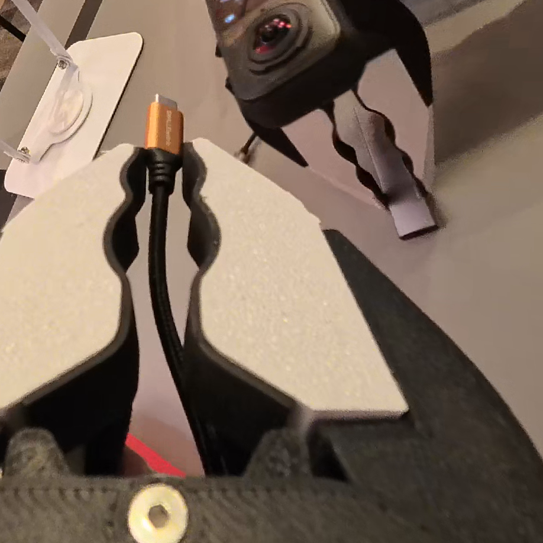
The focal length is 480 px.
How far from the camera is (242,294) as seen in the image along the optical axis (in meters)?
0.082

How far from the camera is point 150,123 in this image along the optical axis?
13.0cm

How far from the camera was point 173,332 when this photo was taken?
0.376ft

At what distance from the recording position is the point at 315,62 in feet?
0.493

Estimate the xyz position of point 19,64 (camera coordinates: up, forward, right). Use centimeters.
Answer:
(32.6, 64.3, -39.6)

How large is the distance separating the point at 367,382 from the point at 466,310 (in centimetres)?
23.4

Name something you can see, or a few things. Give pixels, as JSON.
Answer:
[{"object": "black cable", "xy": [157, 264]}]

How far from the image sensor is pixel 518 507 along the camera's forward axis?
0.219ft

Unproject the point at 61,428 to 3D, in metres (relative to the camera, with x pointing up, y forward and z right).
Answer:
(-0.022, 0.068, -0.030)

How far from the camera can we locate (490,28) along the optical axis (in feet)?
1.072

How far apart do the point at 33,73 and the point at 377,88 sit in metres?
0.574

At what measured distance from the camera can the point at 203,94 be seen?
1.414 ft

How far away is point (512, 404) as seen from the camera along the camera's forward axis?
0.275 m
